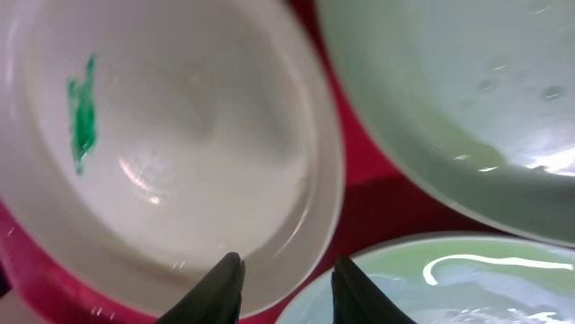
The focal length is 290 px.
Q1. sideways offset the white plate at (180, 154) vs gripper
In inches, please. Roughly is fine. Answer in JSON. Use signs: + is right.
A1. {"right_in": -2}

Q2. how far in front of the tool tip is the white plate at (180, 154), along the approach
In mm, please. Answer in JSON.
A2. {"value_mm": 64}

